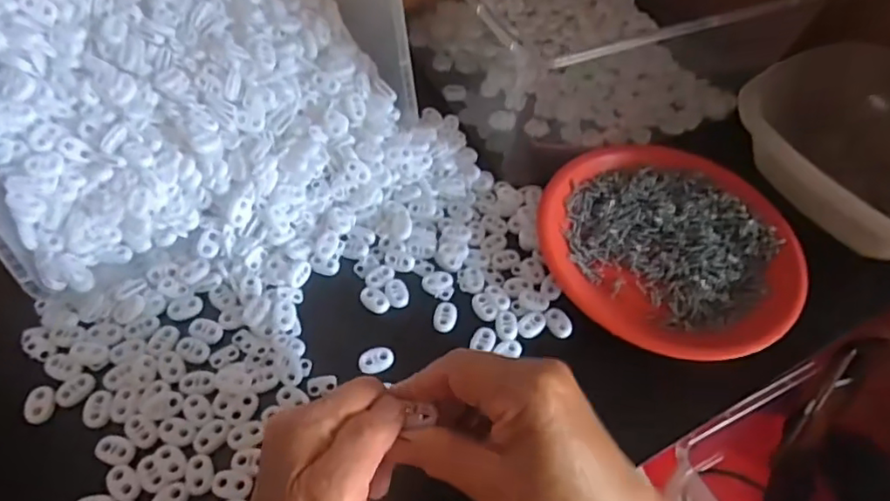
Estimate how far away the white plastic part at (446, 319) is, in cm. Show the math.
Endpoints: (445, 301), (445, 333)
Actual size ≈ 2.2 cm
Apparent size = 333 - 301 = 32 px
Focal length ≈ 590 px
Distance from the camera = focal length × actual size / apparent size = 590 × 2.2 / 32 = 40.6 cm
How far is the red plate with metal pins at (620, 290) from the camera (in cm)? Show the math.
Endpoints: (540, 253), (804, 253)
Actual size ≈ 20.1 cm
Apparent size = 804 - 540 = 264 px
Distance from the camera = focal length × actual size / apparent size = 590 × 20.1 / 264 = 44.9 cm
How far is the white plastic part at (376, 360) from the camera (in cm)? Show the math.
Endpoints: (358, 361), (394, 360)
Actual size ≈ 2.4 cm
Apparent size = √((394 - 358)² + (361 - 360)²) = 36 px
Distance from the camera = focal length × actual size / apparent size = 590 × 2.4 / 36 = 39.3 cm
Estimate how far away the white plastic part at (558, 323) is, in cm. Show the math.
Endpoints: (548, 309), (568, 336)
Actual size ≈ 2.4 cm
Apparent size = √((568 - 548)² + (336 - 309)²) = 34 px
Distance from the camera = focal length × actual size / apparent size = 590 × 2.4 / 34 = 41.6 cm
